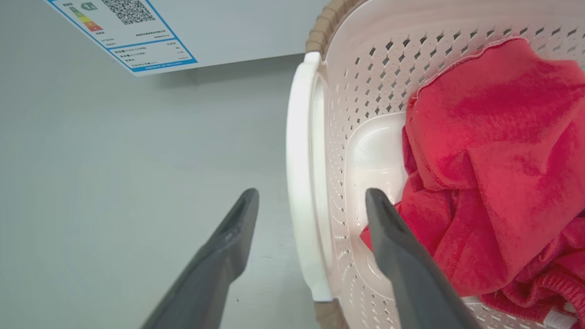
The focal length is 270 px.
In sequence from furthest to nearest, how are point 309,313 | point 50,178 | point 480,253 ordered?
point 50,178
point 309,313
point 480,253

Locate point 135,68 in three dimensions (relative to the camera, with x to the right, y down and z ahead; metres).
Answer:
(-0.158, -0.096, 0.286)

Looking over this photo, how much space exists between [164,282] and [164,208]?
7.5 centimetres

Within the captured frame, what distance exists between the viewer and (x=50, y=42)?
1.275ft

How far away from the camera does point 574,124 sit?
5.58 inches

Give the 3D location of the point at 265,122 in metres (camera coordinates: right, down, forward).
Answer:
(-0.029, -0.046, 0.307)

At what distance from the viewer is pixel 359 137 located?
0.252 m

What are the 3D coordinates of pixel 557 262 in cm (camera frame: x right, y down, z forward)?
(16.2, 5.9, 14.4)

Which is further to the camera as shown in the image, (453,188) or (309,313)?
(309,313)

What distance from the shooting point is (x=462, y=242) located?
16.7cm

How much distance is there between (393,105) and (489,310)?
182mm

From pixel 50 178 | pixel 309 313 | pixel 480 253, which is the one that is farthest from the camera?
pixel 50 178

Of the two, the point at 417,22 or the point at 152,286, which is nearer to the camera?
the point at 417,22

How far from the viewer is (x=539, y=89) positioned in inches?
5.99

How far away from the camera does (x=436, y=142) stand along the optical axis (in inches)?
7.41

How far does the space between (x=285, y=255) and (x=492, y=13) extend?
24.7 cm

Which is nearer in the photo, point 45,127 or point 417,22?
point 417,22

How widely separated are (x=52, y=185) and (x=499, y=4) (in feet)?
1.493

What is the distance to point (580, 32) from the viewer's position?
17.3 centimetres

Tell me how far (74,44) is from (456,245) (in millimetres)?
503

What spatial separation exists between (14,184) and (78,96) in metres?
0.131

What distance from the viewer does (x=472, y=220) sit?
0.164 metres

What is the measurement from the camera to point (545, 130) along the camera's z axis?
5.75 inches
